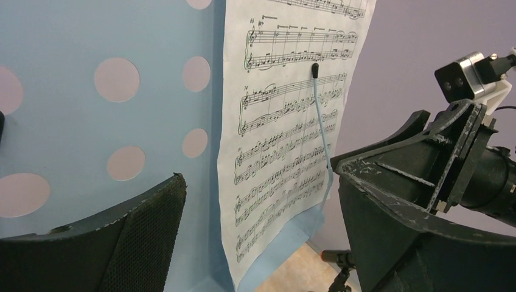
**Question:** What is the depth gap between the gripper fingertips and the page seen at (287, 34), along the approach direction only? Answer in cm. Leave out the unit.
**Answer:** 10.6

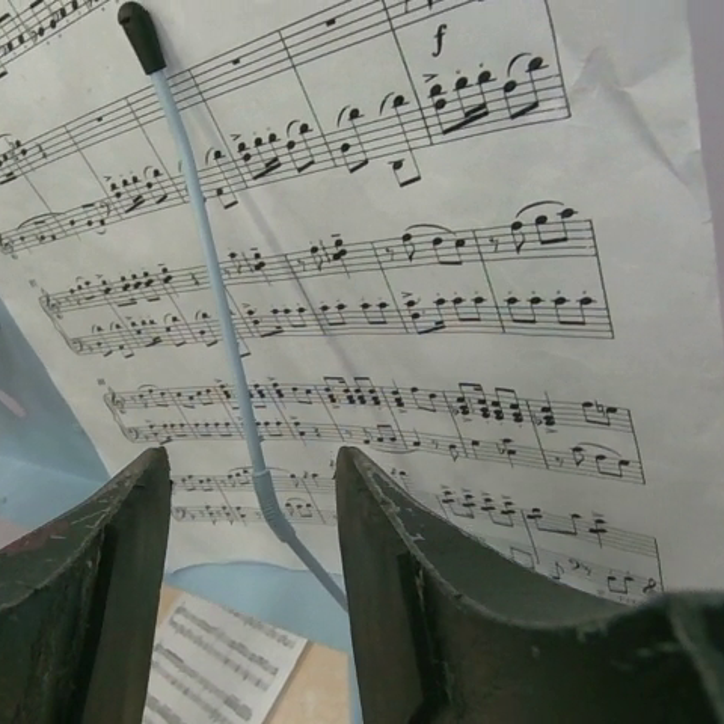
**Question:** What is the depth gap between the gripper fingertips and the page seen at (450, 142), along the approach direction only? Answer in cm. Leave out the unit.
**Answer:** 2.2

